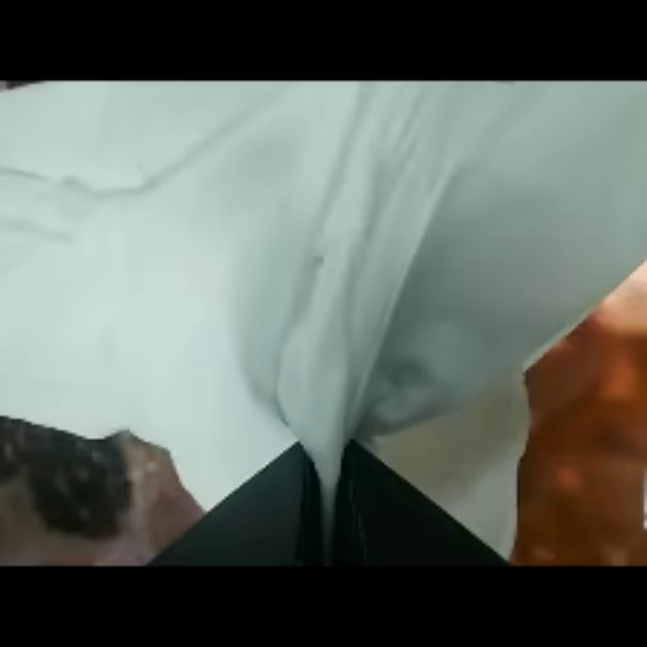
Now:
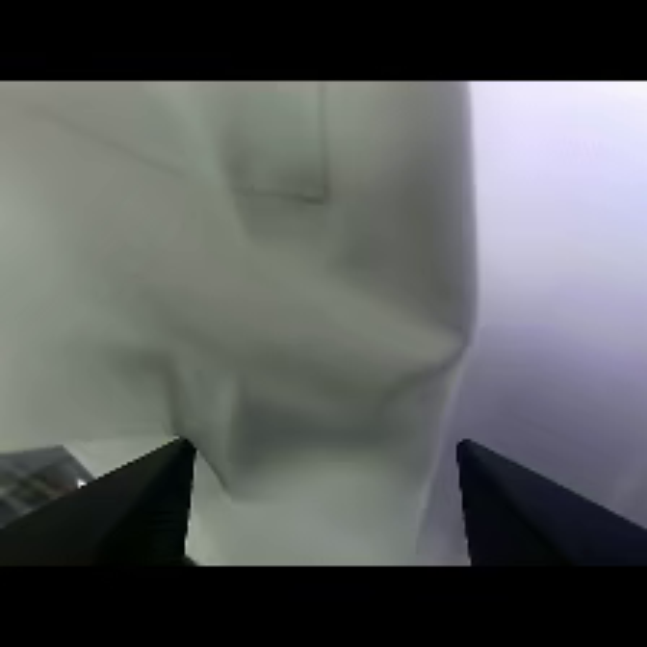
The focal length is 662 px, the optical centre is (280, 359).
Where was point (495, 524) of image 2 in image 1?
on the gripper
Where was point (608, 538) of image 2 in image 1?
on the gripper
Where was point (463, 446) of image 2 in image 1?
on the gripper
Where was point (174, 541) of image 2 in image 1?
on the gripper
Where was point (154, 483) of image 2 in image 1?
on the gripper
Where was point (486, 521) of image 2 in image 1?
on the gripper
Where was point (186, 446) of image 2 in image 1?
on the gripper
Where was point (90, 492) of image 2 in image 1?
on the gripper
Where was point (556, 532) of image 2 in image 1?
on the gripper
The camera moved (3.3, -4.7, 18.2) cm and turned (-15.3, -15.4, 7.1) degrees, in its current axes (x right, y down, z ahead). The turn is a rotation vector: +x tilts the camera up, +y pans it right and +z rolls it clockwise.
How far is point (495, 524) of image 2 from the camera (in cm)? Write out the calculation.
Match in image 1: it moves with the camera, so can't triangulate
Estimated depth ≈ 14.0 cm
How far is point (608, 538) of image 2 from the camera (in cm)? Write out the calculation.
Match in image 1: it moves with the camera, so can't triangulate
Estimated depth ≈ 10.9 cm
